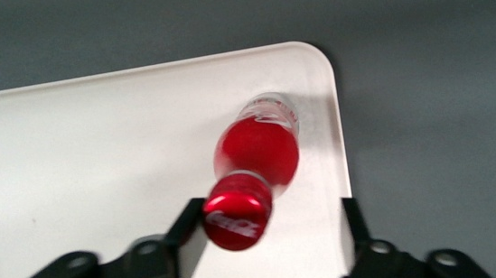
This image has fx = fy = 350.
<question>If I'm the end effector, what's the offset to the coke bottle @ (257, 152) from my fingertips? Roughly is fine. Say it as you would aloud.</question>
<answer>Left zero inches / up one inch / forward one inch</answer>
